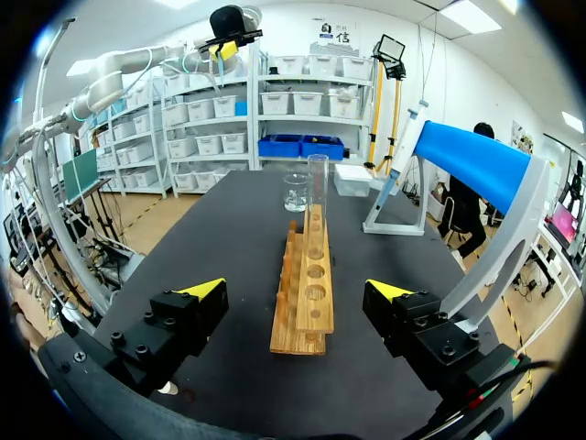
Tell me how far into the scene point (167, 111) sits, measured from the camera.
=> 1.62 m
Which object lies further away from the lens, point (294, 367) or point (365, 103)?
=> point (365, 103)
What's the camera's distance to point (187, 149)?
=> 1.95 m
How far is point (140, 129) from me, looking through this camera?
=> 1.76 m
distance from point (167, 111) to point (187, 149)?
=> 0.57 m
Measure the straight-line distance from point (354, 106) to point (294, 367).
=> 1.91 m
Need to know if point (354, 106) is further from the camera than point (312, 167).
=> yes
